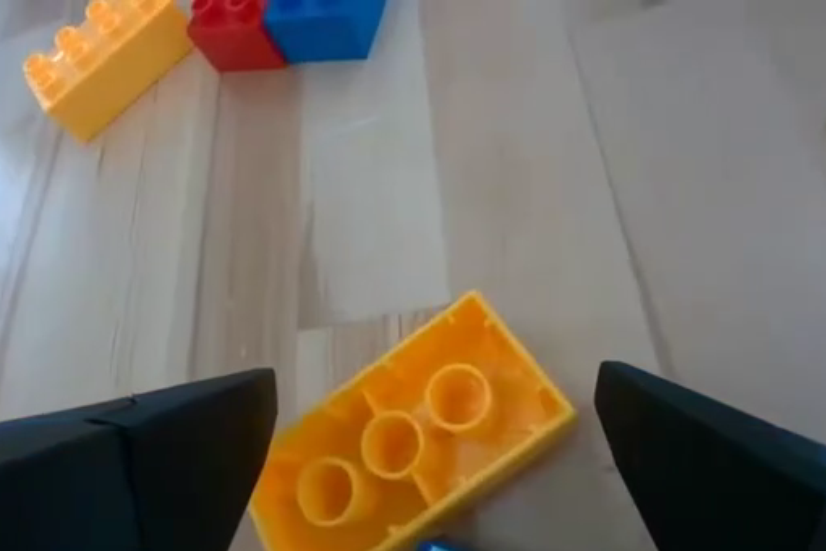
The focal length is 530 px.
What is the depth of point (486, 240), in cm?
13.5
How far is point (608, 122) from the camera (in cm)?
13.6
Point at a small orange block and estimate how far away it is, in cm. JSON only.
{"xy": [447, 414], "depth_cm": 10.6}
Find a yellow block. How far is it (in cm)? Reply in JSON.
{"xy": [112, 55], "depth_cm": 19.4}
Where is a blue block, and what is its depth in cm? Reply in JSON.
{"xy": [321, 29], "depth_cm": 16.9}
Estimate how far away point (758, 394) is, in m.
0.103
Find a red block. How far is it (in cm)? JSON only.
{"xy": [227, 33], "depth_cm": 17.8}
